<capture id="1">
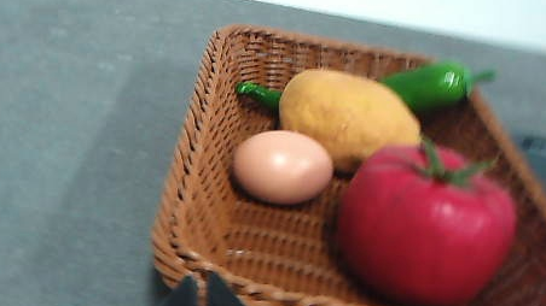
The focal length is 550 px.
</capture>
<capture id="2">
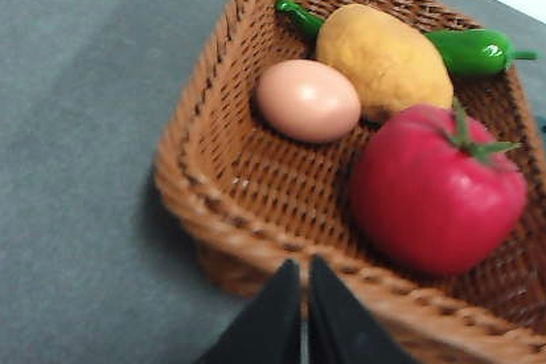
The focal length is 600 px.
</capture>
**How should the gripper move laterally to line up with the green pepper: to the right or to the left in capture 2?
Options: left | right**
right

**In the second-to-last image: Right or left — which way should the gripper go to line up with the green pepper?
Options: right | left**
right

